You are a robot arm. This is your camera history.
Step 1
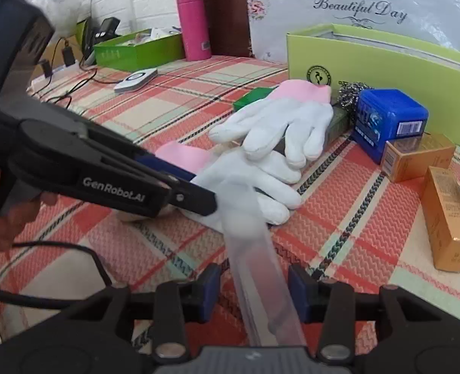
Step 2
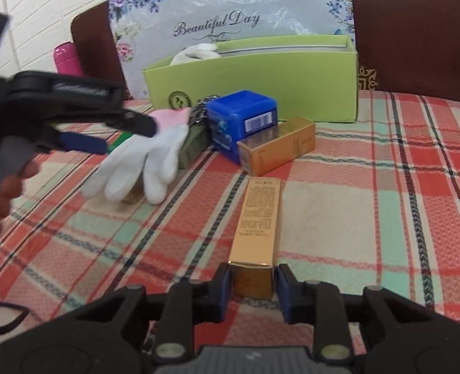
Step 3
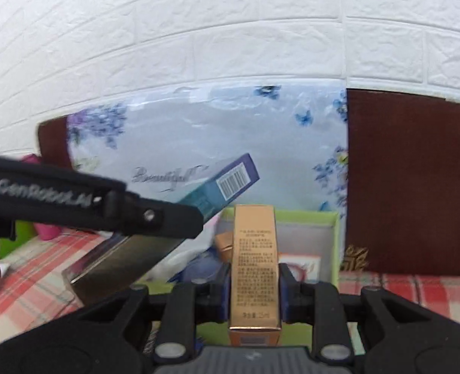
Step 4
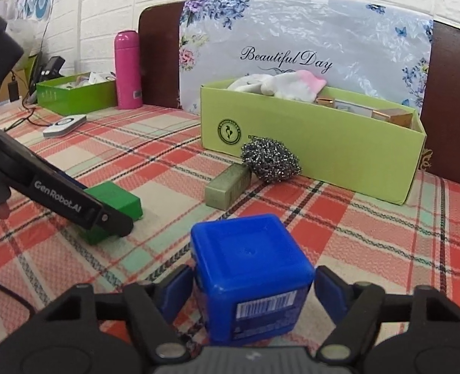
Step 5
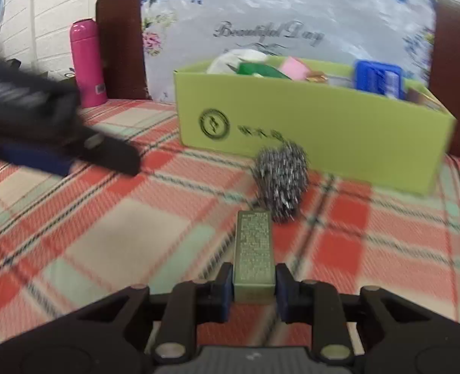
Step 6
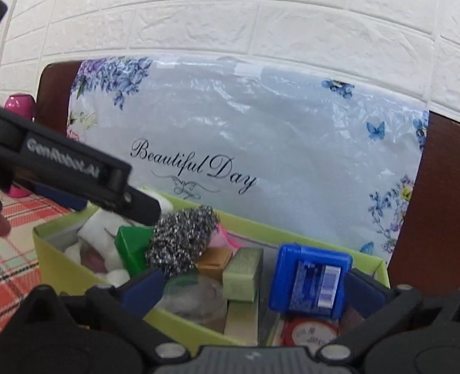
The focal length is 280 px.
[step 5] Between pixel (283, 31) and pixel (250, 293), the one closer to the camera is pixel (250, 293).
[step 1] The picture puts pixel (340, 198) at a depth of 21.0 cm.
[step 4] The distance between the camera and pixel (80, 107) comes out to 58.5 cm.
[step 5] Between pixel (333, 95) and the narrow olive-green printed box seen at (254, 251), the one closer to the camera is the narrow olive-green printed box seen at (254, 251).
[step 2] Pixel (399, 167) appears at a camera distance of 23.6 cm.
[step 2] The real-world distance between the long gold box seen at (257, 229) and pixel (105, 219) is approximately 16.6 cm.
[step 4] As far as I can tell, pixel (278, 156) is 28.6 cm from the camera.
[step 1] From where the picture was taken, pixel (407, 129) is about 21.3 cm away.
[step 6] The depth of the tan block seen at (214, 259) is 21.5 cm.
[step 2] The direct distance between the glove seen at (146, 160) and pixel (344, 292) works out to 21.0 cm.
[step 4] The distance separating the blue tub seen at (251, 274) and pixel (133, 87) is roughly 63.3 cm.
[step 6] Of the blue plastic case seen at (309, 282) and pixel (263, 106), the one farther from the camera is pixel (263, 106).
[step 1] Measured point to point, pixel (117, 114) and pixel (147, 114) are 6.2 cm apart.
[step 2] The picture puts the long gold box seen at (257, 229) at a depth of 14.5 cm.
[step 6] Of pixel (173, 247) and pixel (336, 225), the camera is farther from pixel (336, 225).
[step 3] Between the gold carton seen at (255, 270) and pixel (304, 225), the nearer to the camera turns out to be the gold carton seen at (255, 270).
